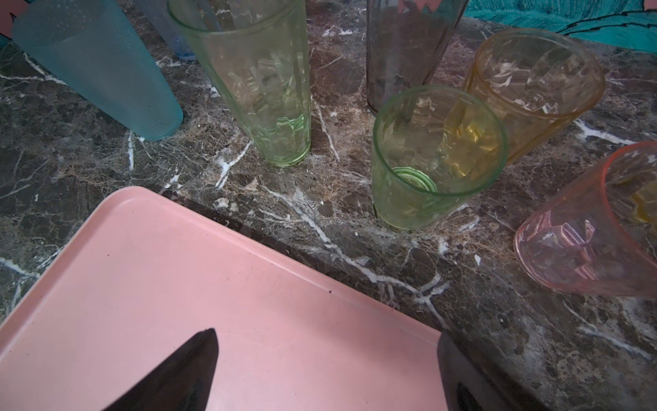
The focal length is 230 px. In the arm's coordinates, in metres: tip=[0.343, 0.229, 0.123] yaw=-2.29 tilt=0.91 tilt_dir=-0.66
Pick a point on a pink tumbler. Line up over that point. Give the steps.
Pink tumbler: pixel (586, 231)
Spot straight below the gripper: (333, 337)
Gap right in the image ≈ 0.157 m
Gap up in the image ≈ 0.053 m
Image right, in the arm's axes = (cos(yaw), sin(yaw)) = (cos(-2.29), sin(-2.29)) = (-0.659, -0.752)
Image up, in the arm's axes = (-sin(yaw), cos(yaw)) = (0.752, -0.659)
Move = gap right × image right + gap up × image up = 0.157 × (-0.659, -0.752) + 0.053 × (0.752, -0.659) = (-0.064, -0.153) m
Target = tip + move = (0.343, 0.229) + (-0.064, -0.153) = (0.279, 0.076) m
Length of the move = √((-0.064)² + (-0.153)²) = 0.166 m
Lined up already (within 0.02 m)? 0.166 ≥ 0.02, so no
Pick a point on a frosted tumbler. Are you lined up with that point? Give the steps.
Frosted tumbler: pixel (99, 67)
Spot straight below the gripper: (333, 337)
Gap right in the image ≈ -0.191 m
Gap up in the image ≈ 0.197 m
Image right, in the arm's axes = (cos(yaw), sin(yaw)) = (cos(-2.29), sin(-2.29)) = (-0.659, -0.752)
Image up, in the arm's axes = (-sin(yaw), cos(yaw)) = (0.752, -0.659)
Move = gap right × image right + gap up × image up = -0.191 × (-0.659, -0.752) + 0.197 × (0.752, -0.659) = (0.274, 0.014) m
Target = tip + move = (0.343, 0.229) + (0.274, 0.014) = (0.617, 0.243) m
Length of the move = √(0.274² + 0.014²) = 0.274 m
Lined up (within 0.02 m)? 0.274 ≥ 0.02, so no
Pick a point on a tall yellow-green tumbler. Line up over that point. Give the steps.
Tall yellow-green tumbler: pixel (259, 82)
Spot straight below the gripper: (333, 337)
Gap right in the image ≈ -0.043 m
Gap up in the image ≈ 0.149 m
Image right, in the arm's axes = (cos(yaw), sin(yaw)) = (cos(-2.29), sin(-2.29)) = (-0.659, -0.752)
Image up, in the arm's axes = (-sin(yaw), cos(yaw)) = (0.752, -0.659)
Move = gap right × image right + gap up × image up = -0.043 × (-0.659, -0.752) + 0.149 × (0.752, -0.659) = (0.140, -0.066) m
Target = tip + move = (0.343, 0.229) + (0.140, -0.066) = (0.483, 0.163) m
Length of the move = √(0.140² + (-0.066)²) = 0.155 m
Lined up already (within 0.02 m)? 0.155 ≥ 0.02, so no
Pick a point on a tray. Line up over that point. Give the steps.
Tray: pixel (213, 266)
Spot straight below the gripper: (333, 337)
Gap right in the image ≈ -0.112 m
Gap up in the image ≈ 0.056 m
Image right, in the arm's axes = (cos(yaw), sin(yaw)) = (cos(-2.29), sin(-2.29)) = (-0.659, -0.752)
Image up, in the arm's axes = (-sin(yaw), cos(yaw)) = (0.752, -0.659)
Move = gap right × image right + gap up × image up = -0.112 × (-0.659, -0.752) + 0.056 × (0.752, -0.659) = (0.116, 0.047) m
Target = tip + move = (0.343, 0.229) + (0.116, 0.047) = (0.459, 0.276) m
Length of the move = √(0.116² + 0.047²) = 0.125 m
Lined up already (within 0.02 m)? 0.125 ≥ 0.02, so no
